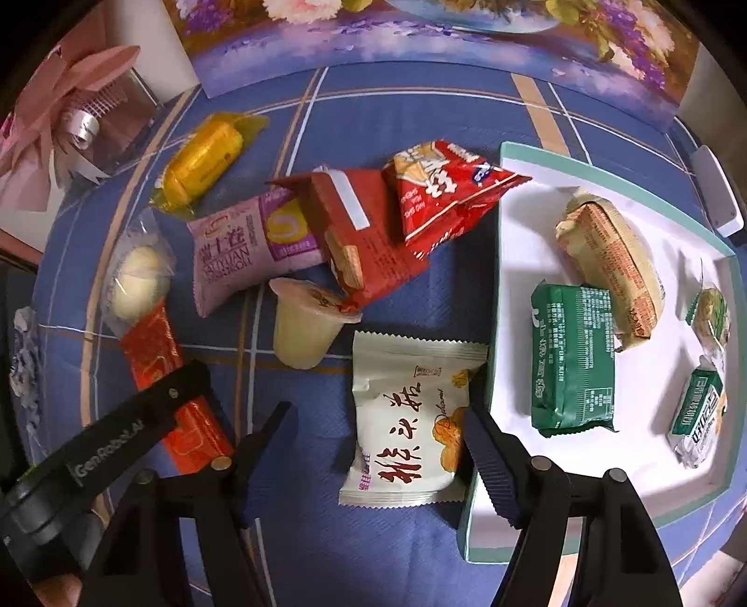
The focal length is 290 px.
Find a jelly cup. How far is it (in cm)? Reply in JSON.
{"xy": [304, 321], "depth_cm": 12.6}
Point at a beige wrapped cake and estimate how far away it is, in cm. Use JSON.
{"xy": [612, 266], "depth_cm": 10.9}
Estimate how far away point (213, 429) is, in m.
0.138
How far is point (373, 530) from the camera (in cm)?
13.5
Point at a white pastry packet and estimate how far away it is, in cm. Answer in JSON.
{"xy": [406, 420], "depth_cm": 12.8}
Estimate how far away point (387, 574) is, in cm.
12.8
